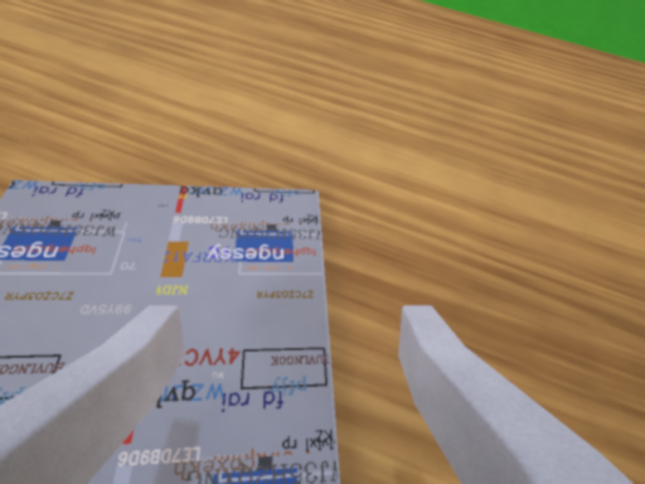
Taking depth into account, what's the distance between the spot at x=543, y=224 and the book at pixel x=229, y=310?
I'd say 192 mm.

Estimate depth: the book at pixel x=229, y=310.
Estimated at 147 mm.

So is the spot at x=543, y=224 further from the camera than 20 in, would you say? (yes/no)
no

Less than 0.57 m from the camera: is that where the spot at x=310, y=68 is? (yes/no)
yes

